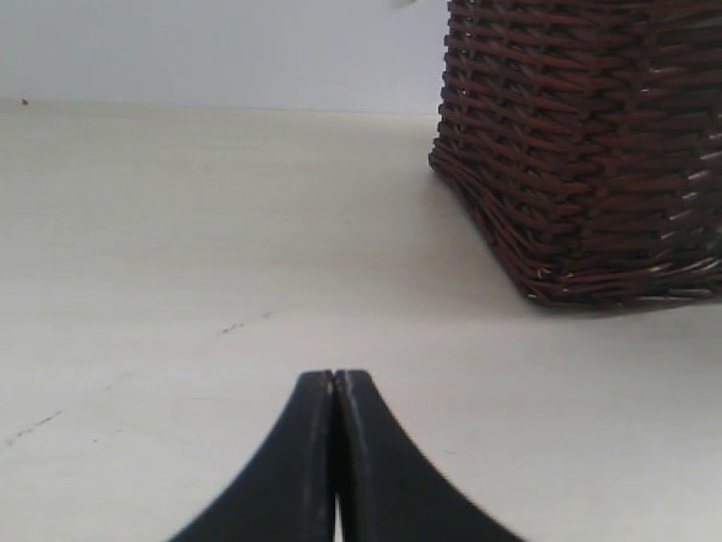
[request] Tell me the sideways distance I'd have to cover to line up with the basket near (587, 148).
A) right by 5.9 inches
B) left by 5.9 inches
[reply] A)
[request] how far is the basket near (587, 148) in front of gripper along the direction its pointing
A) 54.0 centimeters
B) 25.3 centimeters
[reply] B)
